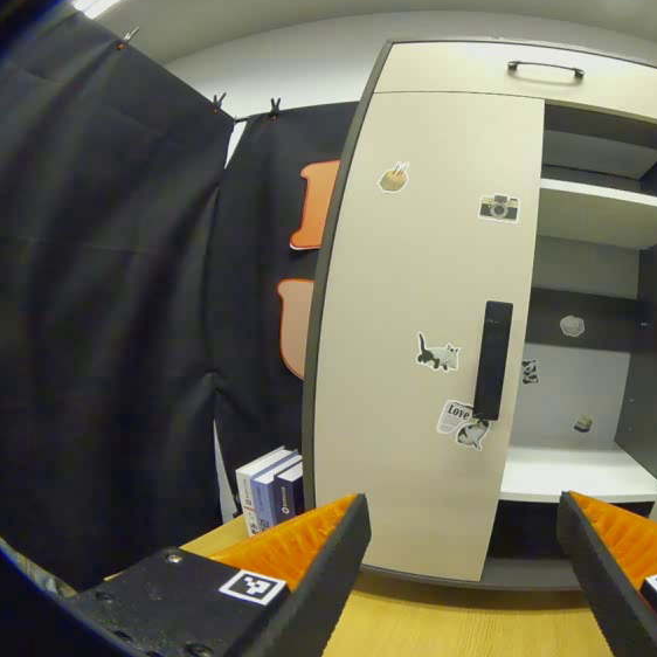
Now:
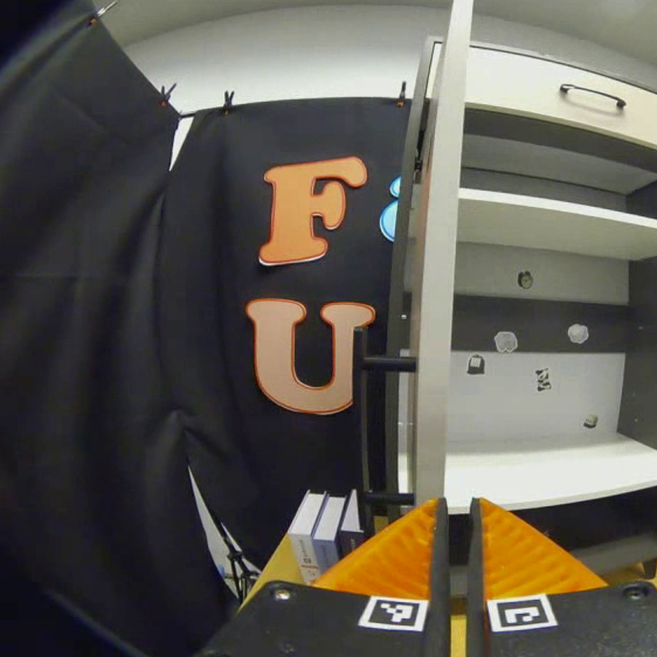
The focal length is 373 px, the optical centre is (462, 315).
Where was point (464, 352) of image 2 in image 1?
hidden
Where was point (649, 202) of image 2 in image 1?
[654, 184]
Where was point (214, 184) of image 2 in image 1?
[261, 179]
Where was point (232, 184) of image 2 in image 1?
[275, 179]
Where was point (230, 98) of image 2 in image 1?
[277, 104]
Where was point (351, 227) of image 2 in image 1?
hidden
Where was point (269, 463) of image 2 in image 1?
[286, 429]
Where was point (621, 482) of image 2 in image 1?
[568, 487]
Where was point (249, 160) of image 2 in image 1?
[290, 159]
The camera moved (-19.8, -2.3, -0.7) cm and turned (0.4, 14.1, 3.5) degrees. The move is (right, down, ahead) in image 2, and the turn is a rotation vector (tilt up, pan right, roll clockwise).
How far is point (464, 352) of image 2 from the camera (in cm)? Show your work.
Match in image 1: hidden, so can't triangulate
Depth by eye ≈ 69.4 cm
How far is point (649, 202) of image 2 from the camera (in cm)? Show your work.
Match in image 1: (654, 184)
Lens distortion: too large to triangulate
Depth by eye ≈ 66.8 cm
